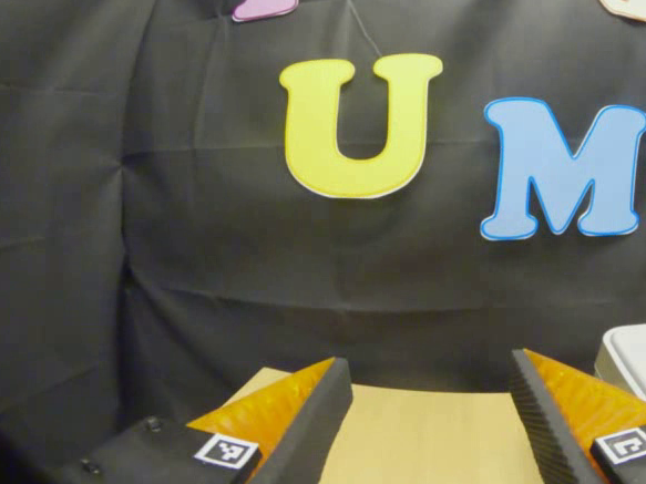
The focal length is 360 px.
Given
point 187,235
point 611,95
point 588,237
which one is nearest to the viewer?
point 611,95

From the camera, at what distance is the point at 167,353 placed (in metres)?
0.914

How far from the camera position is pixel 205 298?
836 millimetres

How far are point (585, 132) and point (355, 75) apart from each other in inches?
17.50

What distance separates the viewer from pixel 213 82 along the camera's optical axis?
2.326 feet

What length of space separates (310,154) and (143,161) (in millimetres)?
475

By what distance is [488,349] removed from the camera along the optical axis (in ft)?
2.162

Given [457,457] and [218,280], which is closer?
[457,457]

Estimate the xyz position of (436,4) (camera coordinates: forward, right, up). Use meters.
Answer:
(0.487, 0.177, 0.492)

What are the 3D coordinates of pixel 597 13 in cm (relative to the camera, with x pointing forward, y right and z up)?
(37.0, 47.9, 48.3)

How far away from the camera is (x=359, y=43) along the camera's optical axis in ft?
1.874

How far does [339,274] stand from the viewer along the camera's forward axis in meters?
0.717

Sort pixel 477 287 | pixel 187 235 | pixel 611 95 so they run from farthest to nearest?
1. pixel 187 235
2. pixel 477 287
3. pixel 611 95

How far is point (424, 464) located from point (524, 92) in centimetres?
75.5

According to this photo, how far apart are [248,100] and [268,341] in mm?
608

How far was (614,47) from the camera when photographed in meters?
0.377

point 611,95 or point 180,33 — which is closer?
point 611,95

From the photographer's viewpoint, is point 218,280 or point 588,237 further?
point 218,280

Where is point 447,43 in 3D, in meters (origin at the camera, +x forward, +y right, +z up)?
(0.510, 0.202, 0.403)

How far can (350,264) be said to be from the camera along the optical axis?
0.706m

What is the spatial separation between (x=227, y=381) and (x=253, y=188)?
58.4 cm

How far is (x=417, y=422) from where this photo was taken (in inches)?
23.05

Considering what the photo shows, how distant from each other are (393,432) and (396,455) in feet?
0.227
